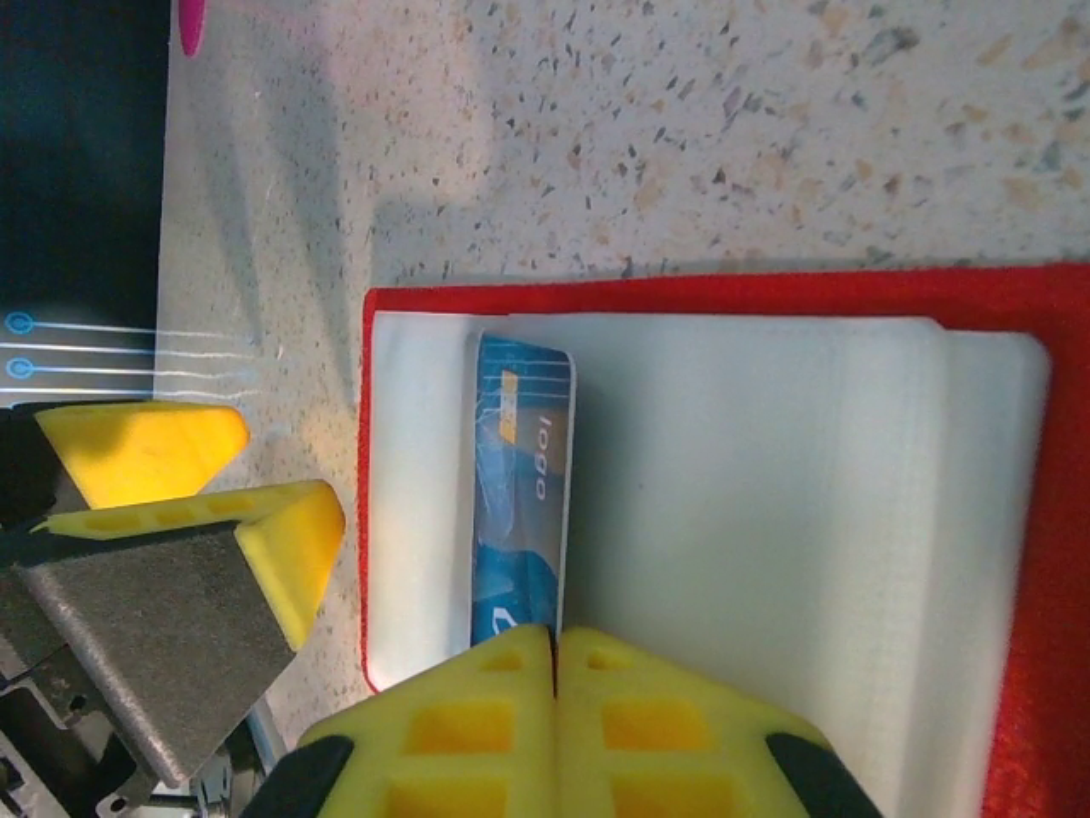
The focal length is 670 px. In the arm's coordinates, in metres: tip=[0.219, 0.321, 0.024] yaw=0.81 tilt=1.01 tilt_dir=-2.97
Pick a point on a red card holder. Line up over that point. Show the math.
Red card holder: at (682, 287)
Where the gripper would land: (634, 644)
Gap right in the picture ~ 0.015 m
Gap up in the picture ~ 0.052 m
Picture right, in the arm's axes = (cos(yaw), sin(yaw)) = (cos(0.81), sin(0.81)) = (0.689, 0.724)
Picture up, in the arm's axes = (-sin(yaw), cos(yaw)) = (-0.724, 0.689)
Move = gap right * picture right + gap up * picture up = 0.015 * (0.689, 0.724) + 0.052 * (-0.724, 0.689) = (-0.027, 0.047) m
Goal = tip + move = (0.219, 0.321) + (-0.027, 0.047) = (0.192, 0.368) m
Length of the move = sqrt((-0.027)**2 + 0.047**2) = 0.054 m
Lined up before moving (within 0.02 m)? 0.054 >= 0.02, so no
